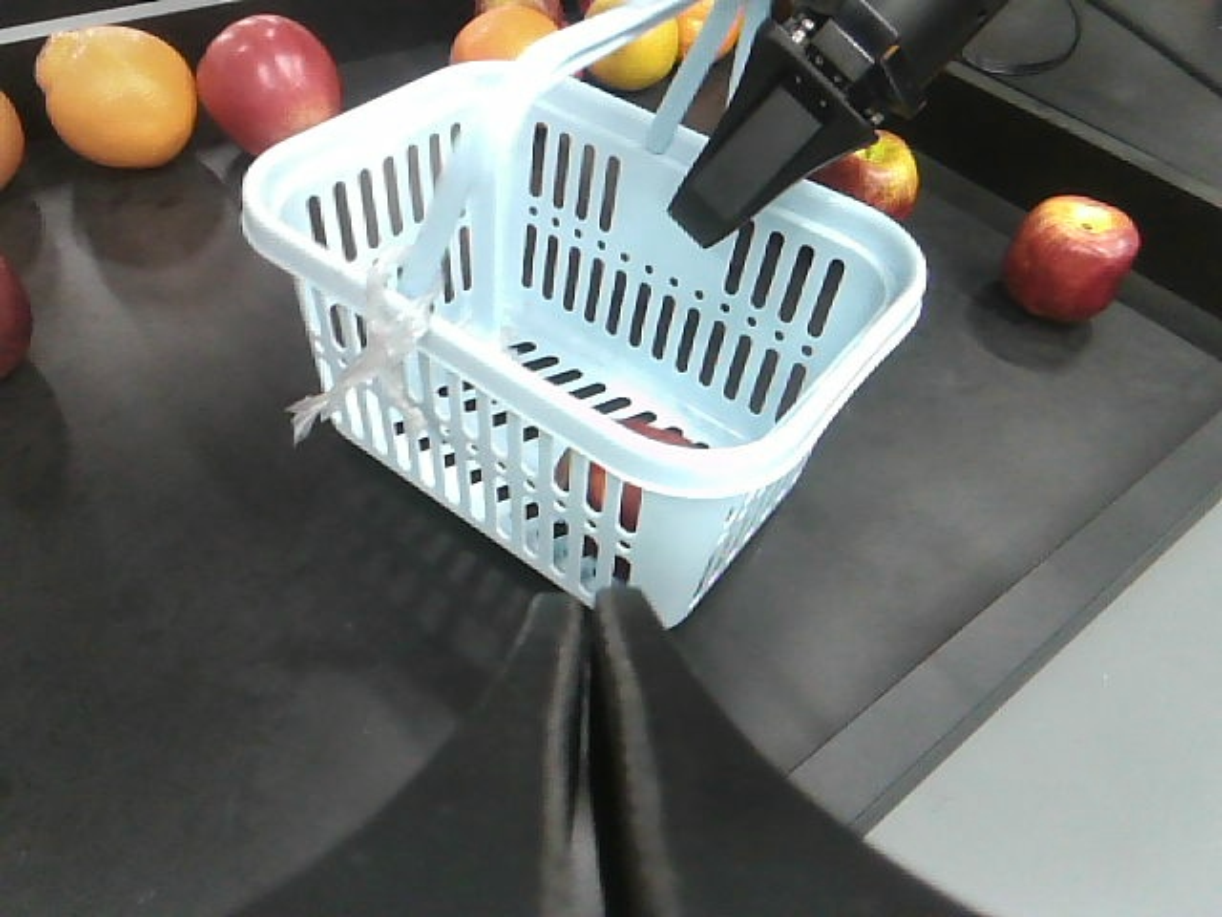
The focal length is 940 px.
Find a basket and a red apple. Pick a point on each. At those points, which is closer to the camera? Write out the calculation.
Basket: at (753, 373), depth ≈ 50.4 cm
Red apple: at (1072, 253), depth ≈ 58.7 cm
Compare the depths: 50.4 < 58.7
Closer to the camera: basket
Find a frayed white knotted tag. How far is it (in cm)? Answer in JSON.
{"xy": [396, 323], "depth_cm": 34.9}
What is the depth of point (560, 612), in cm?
11.0
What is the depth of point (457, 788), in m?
0.074
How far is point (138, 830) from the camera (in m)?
0.363
